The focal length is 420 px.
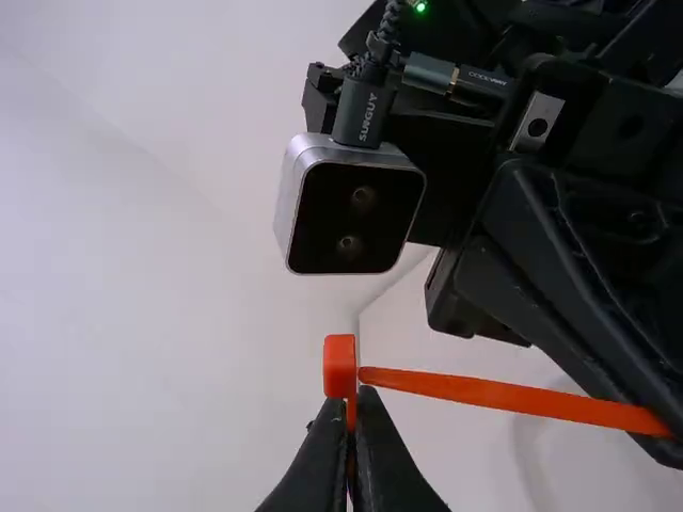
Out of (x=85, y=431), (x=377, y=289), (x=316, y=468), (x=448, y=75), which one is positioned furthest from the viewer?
(x=377, y=289)

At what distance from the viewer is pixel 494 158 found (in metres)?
0.137

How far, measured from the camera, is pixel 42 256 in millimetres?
548

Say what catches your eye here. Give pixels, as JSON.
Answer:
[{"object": "thin red plastic cable tie", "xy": [502, 398]}]

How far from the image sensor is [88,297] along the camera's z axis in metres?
0.556

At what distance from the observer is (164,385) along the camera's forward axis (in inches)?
21.51

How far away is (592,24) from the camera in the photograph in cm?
19.4

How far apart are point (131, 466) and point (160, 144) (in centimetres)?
62.7

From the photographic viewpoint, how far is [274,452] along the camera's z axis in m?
0.597

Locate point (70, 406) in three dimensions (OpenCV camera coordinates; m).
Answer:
(-0.305, 0.160, 0.449)

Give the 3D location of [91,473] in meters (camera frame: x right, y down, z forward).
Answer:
(-0.264, 0.217, 0.420)

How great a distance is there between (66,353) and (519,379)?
1.861 ft

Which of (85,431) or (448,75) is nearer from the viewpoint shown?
(448,75)

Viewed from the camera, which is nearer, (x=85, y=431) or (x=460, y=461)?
(x=85, y=431)

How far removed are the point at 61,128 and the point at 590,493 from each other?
0.958m

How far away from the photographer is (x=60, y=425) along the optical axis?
429 millimetres

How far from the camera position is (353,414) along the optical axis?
3.11 inches

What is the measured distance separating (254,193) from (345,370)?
0.874 metres
